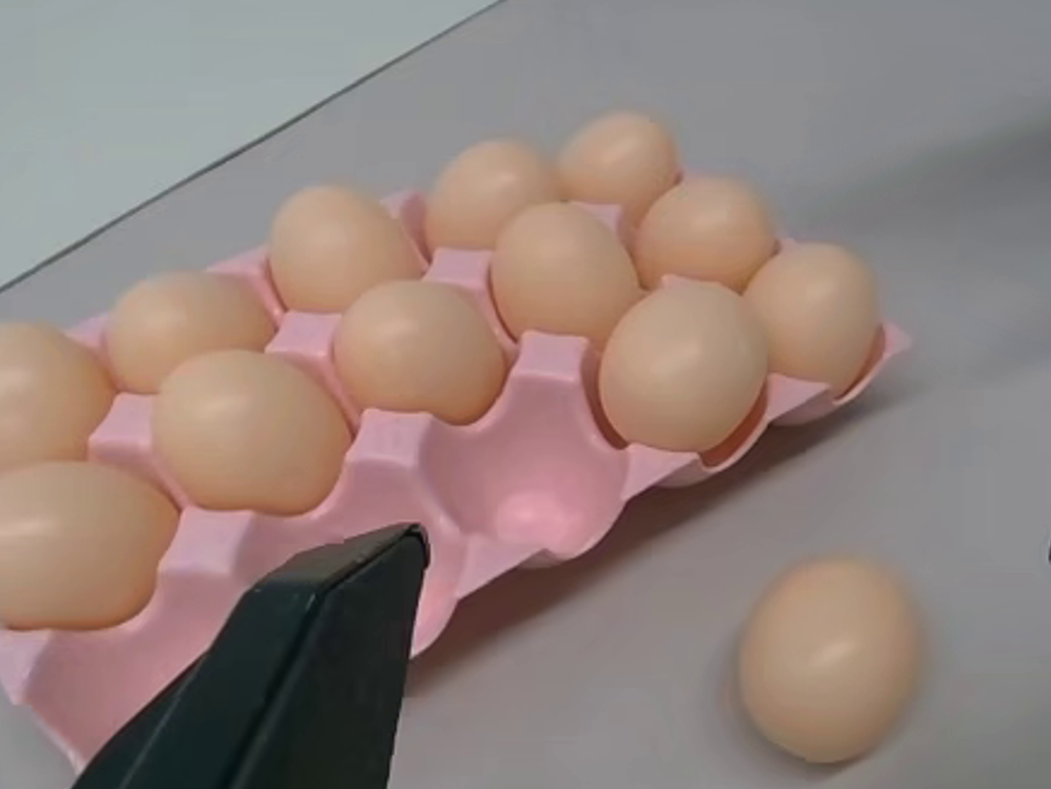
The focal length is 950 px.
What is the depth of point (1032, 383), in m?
0.29
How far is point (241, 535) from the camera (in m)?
0.20
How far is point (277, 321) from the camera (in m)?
0.25
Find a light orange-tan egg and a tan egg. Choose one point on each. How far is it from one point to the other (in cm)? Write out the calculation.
Light orange-tan egg: at (56, 547), depth ~ 19.5 cm
Tan egg: at (22, 395), depth ~ 22.0 cm
Difference across the image ~ 4.2 cm
Depth difference = 22.0 - 19.5 = 2.5 cm
Total distance = sqrt(difference across the image**2 + depth difference**2) = sqrt(4.2**2 + 2.5**2) = 4.9 cm
